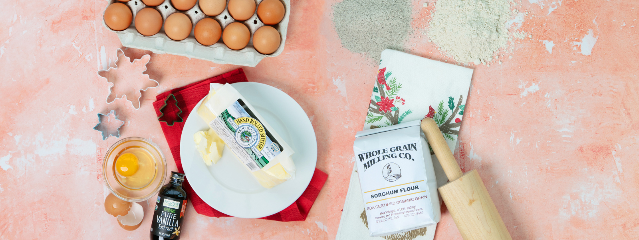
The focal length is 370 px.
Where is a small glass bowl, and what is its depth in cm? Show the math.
Location: (124, 189)
Endpoints: (102, 175), (165, 166)
Span in the image = √((165 − 102)² + (175 − 166)²) = 64 px
Physical span ≈ 10.4 cm
Depth = focal length × physical span ÷ span in the image = 370 × 10.4 ÷ 64 = 60.1 cm
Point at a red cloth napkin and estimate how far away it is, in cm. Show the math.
Location: (175, 134)
Endpoints: (162, 93), (303, 219)
Span in the image = √((303 − 162)² + (219 − 93)²) = 189 px
Physical span ≈ 31.3 cm
Depth = focal length × physical span ÷ span in the image = 370 × 31.3 ÷ 189 = 61.3 cm
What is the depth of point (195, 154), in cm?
57.9
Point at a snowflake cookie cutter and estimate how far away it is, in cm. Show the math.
Location: (115, 76)
Endpoints: (123, 51), (133, 107)
Span in the image = √((133 − 123)² + (107 − 51)²) = 57 px
Physical span ≈ 9.4 cm
Depth = focal length × physical span ÷ span in the image = 370 × 9.4 ÷ 57 = 61.0 cm
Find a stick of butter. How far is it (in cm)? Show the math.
Location: (247, 136)
Endpoints: (209, 92), (287, 179)
Span in the image = √((287 − 209)² + (179 − 92)²) = 117 px
Physical span ≈ 17.2 cm
Depth = focal length × physical span ÷ span in the image = 370 × 17.2 ÷ 117 = 54.4 cm
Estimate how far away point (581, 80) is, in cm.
61.1
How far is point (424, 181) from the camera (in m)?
0.544
